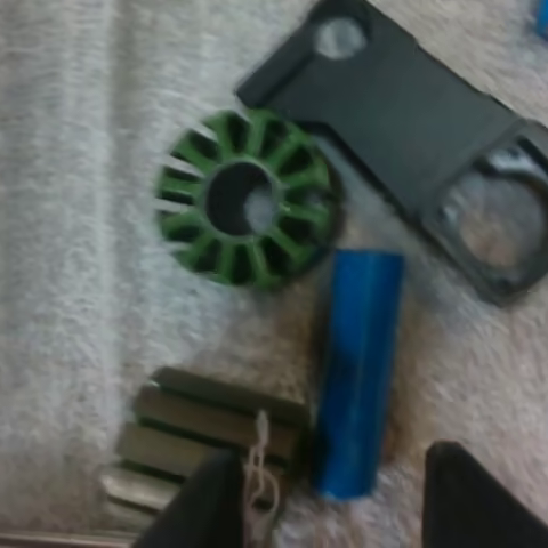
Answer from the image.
1. What is the maximum extent of the blue cylinder in centimetres? Leave out the unit.
6.2
2. Can the hand, opened 3.7 centimeters, get around the blue cylinder? True or false?
True
